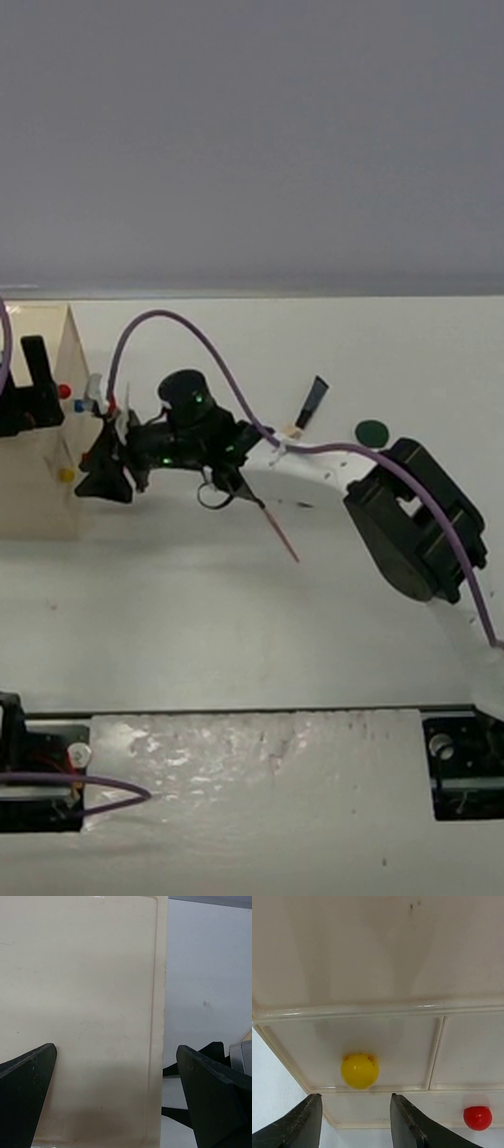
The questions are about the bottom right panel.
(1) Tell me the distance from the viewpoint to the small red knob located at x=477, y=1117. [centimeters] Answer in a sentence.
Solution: The camera is separated from the small red knob located at x=477, y=1117 by 20.1 cm.
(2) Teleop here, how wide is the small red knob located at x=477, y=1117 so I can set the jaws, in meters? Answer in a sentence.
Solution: The estimated width of the small red knob located at x=477, y=1117 is 0.019 m.
